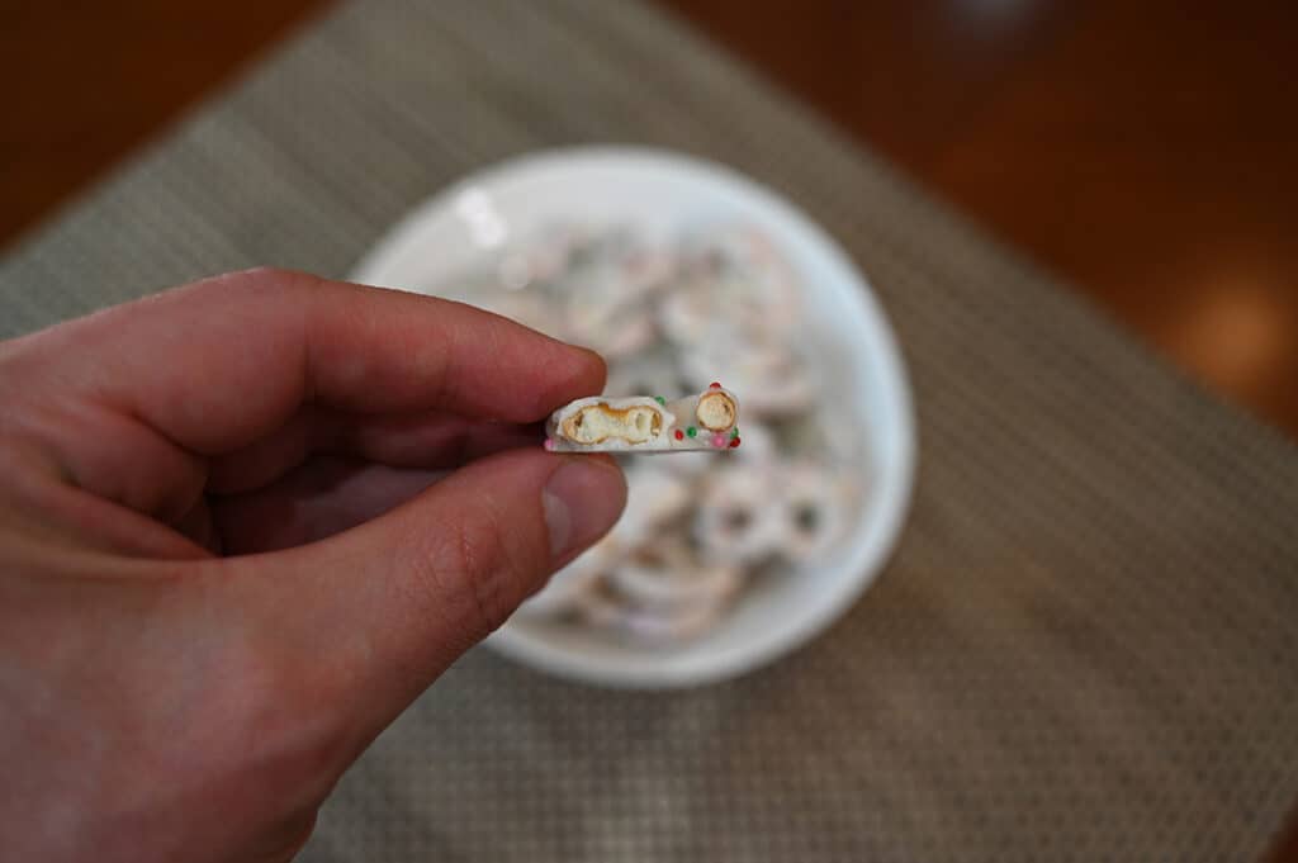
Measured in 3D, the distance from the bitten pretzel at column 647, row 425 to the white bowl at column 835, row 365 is 139 mm.
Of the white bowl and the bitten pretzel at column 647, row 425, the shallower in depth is the bitten pretzel.
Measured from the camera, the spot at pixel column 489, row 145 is 367 mm away.
